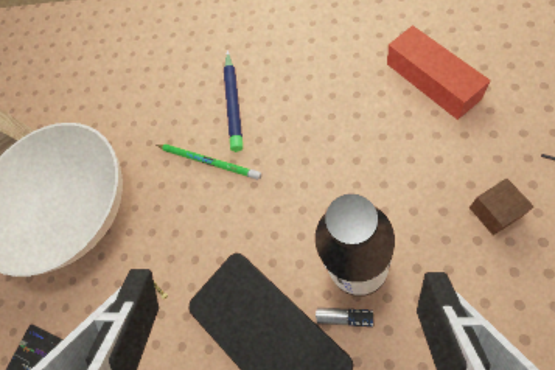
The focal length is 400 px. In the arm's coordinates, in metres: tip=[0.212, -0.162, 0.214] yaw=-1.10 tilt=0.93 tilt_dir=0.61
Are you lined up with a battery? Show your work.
Battery: at (344, 316)
Where the gripper would land if it went straight down: (341, 324)
Offset right in the image ~ 0.002 m
Offset up in the image ~ 0.007 m
Image right, in the arm's axes = (cos(yaw), sin(yaw)) = (cos(-1.10), sin(-1.10)) = (0.454, -0.891)
Image up, in the arm's axes = (-sin(yaw), cos(yaw)) = (0.891, 0.454)
Move = offset right * image right + offset up * image up = 0.002 * (0.454, -0.891) + 0.007 * (0.891, 0.454) = (0.007, 0.001) m
Target = tip + move = (0.212, -0.162) + (0.007, 0.001) = (0.219, -0.161) m
Length of the move = sqrt(0.007**2 + 0.001**2) = 0.007 m
Lined up (within 0.02 m)? 0.007 < 0.02, so yes
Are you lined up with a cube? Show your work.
Cube: at (501, 205)
Where the gripper would land if it went straight down: (341, 324)
Offset right in the image ~ 0.142 m
Offset up in the image ~ 0.095 m
Image right, in the arm's axes = (cos(yaw), sin(yaw)) = (cos(-1.10), sin(-1.10)) = (0.454, -0.891)
Image up, in the arm's axes = (-sin(yaw), cos(yaw)) = (0.891, 0.454)
Move = offset right * image right + offset up * image up = 0.142 * (0.454, -0.891) + 0.095 * (0.891, 0.454) = (0.149, -0.083) m
Target = tip + move = (0.212, -0.162) + (0.149, -0.083) = (0.361, -0.245) m
Length of the move = sqrt(0.149**2 + (-0.083)**2) = 0.171 m
Lined up (within 0.02 m)? 0.171 >= 0.02, so no
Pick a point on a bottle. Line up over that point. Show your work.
Bottle: at (355, 232)
Where the gripper would land if it went straight down: (341, 324)
Offset right in the image ~ 0.019 m
Offset up in the image ~ 0.043 m
Image right, in the arm's axes = (cos(yaw), sin(yaw)) = (cos(-1.10), sin(-1.10)) = (0.454, -0.891)
Image up, in the arm's axes = (-sin(yaw), cos(yaw)) = (0.891, 0.454)
Move = offset right * image right + offset up * image up = 0.019 * (0.454, -0.891) + 0.043 * (0.891, 0.454) = (0.047, 0.003) m
Target = tip + move = (0.212, -0.162) + (0.047, 0.003) = (0.259, -0.159) m
Length of the move = sqrt(0.047**2 + 0.003**2) = 0.047 m
Already lined up (within 0.02 m)? 0.047 >= 0.02, so no
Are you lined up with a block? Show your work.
Block: at (437, 72)
Where the gripper would land if it went straight down: (341, 324)
Offset right in the image ~ 0.109 m
Offset up in the image ~ 0.238 m
Image right, in the arm's axes = (cos(yaw), sin(yaw)) = (cos(-1.10), sin(-1.10)) = (0.454, -0.891)
Image up, in the arm's axes = (-sin(yaw), cos(yaw)) = (0.891, 0.454)
Move = offset right * image right + offset up * image up = 0.109 * (0.454, -0.891) + 0.238 * (0.891, 0.454) = (0.262, 0.011) m
Target = tip + move = (0.212, -0.162) + (0.262, 0.011) = (0.474, -0.151) m
Length of the move = sqrt(0.262**2 + 0.011**2) = 0.262 m
Lined up (within 0.02 m)? 0.262 >= 0.02, so no
